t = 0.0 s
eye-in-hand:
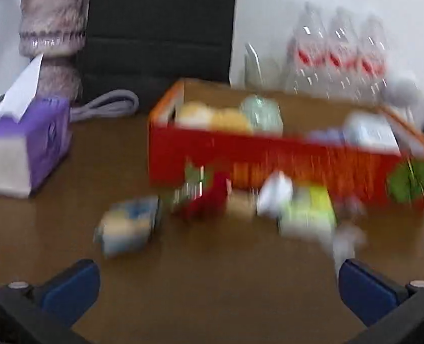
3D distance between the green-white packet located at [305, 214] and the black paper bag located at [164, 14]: 17 in
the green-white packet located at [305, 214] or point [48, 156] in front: The green-white packet located at [305, 214]
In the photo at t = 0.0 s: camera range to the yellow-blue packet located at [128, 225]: 11 in
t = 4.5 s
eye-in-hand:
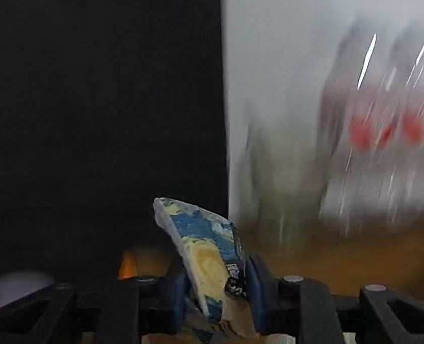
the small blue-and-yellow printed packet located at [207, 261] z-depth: 5 in
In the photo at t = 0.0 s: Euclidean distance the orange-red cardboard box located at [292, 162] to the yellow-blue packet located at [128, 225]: 7 in
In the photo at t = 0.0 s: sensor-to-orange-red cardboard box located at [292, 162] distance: 15 in
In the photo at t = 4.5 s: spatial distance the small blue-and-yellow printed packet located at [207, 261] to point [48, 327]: 3 in
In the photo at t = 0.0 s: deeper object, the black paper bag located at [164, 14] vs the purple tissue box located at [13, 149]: The black paper bag
